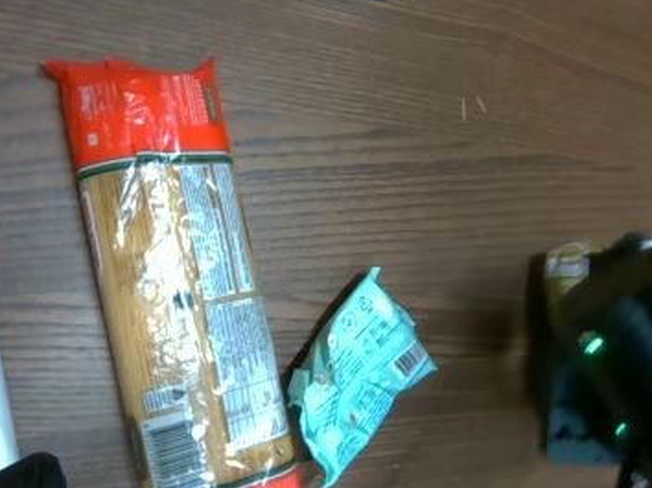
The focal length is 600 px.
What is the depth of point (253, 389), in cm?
33.3
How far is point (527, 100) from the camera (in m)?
0.508
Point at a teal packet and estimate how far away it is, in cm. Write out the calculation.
Position in the image: (367, 360)
Opposite edges: (311, 345), (385, 412)
Span in the image = √((385 - 311)² + (412 - 345)²) = 100 px
True span ≈ 6.5 cm
Distance = focal length × true span / span in the image = 600 × 6.5 / 100 = 39.0 cm
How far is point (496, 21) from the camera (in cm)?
50.0
